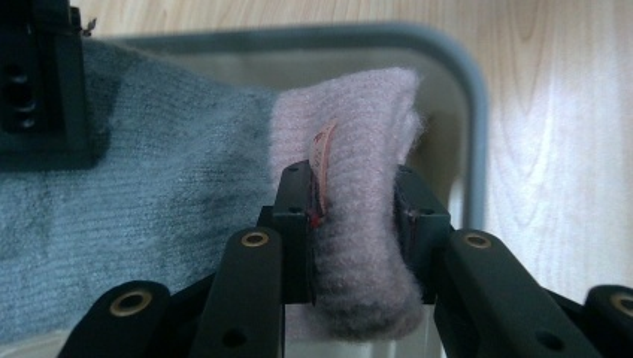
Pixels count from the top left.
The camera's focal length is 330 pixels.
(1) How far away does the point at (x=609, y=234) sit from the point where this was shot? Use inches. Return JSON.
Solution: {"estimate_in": 6.6}
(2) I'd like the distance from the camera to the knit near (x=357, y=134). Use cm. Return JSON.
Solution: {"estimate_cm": 9.6}
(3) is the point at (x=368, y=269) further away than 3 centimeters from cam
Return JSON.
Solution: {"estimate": true}
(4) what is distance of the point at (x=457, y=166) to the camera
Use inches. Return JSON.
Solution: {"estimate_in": 7.6}
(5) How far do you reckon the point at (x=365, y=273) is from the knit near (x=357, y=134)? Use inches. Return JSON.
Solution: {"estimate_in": 1.6}
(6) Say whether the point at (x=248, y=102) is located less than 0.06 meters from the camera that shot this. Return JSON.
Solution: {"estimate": false}
